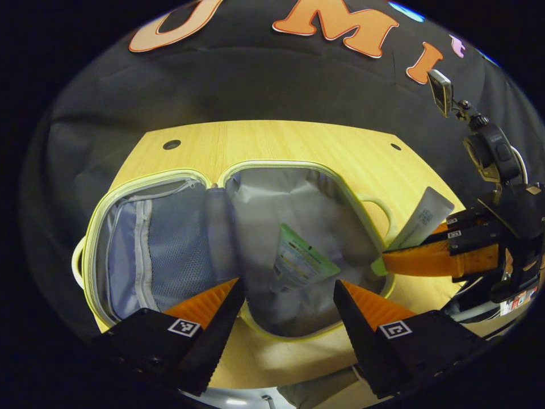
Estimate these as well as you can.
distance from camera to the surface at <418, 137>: 0.627 meters
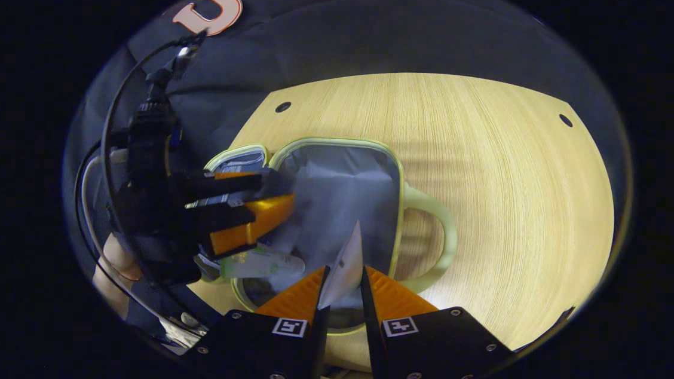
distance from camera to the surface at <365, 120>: 0.378 meters
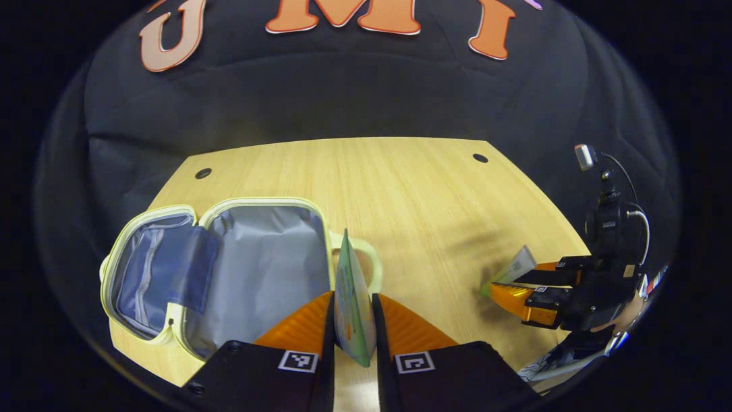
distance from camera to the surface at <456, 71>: 0.480 meters
